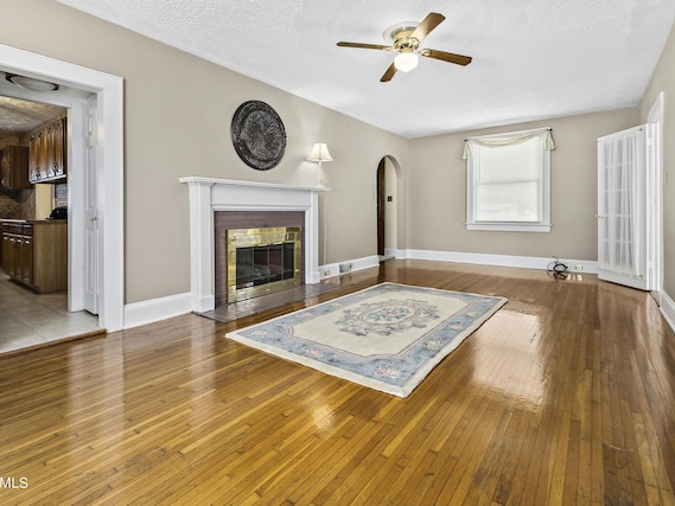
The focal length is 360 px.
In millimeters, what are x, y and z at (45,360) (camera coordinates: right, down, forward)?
(-2001, 741, 2540)

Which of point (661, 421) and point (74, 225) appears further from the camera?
point (74, 225)

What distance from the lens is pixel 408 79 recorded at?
4.53m

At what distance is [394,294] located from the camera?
439cm

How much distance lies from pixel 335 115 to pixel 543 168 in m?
3.79

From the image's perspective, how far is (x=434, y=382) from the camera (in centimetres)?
215

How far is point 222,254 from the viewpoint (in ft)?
13.2

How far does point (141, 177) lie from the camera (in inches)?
133

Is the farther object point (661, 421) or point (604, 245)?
point (604, 245)

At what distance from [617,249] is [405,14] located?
4.41m

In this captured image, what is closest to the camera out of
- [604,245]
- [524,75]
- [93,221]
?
[93,221]

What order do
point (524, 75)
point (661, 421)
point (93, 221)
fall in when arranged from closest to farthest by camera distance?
point (661, 421)
point (93, 221)
point (524, 75)

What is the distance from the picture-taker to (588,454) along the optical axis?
4.82 ft

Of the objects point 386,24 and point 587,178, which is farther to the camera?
point 587,178

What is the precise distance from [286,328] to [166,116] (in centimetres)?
236

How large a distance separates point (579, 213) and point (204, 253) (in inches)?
236

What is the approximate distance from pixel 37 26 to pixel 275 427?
131 inches

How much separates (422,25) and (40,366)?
3.63 meters

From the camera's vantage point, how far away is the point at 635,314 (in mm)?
3527

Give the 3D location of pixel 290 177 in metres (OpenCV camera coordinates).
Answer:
(-0.65, -1.05, 5.04)

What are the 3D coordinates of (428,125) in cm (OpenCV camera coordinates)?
(169, -237, 670)

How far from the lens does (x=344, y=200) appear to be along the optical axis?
6128 mm

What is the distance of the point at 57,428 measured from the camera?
1.72m
